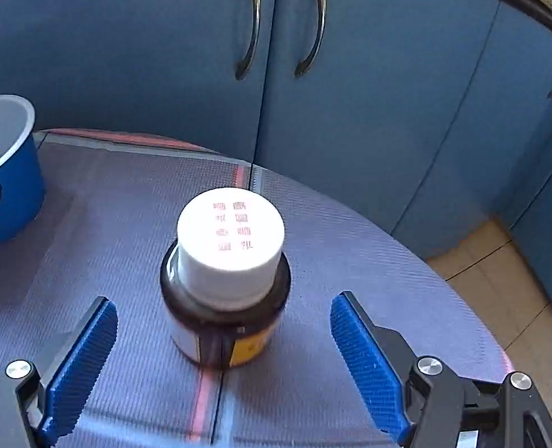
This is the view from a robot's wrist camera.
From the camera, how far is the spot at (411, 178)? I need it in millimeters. 596 millimetres.
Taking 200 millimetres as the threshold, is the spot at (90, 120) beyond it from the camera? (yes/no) Yes.
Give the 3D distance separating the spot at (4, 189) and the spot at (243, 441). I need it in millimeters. 153 millimetres.
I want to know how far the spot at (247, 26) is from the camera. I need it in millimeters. 264 millimetres.
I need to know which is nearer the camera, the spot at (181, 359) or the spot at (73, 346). The spot at (73, 346).
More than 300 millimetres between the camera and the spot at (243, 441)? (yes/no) No.
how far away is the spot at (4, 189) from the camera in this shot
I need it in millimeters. 124 millimetres.
